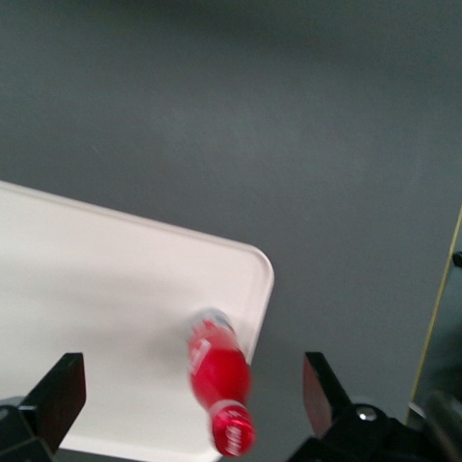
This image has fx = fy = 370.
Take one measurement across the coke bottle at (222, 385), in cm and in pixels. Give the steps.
True size ≈ 4.8 cm
Opposite edges: (191, 388), (250, 384)
Size in the image = √((250 − 191)² + (388 − 384)²) = 59 px
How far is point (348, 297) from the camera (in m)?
0.42
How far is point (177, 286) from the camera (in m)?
0.39
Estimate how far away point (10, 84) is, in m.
0.35
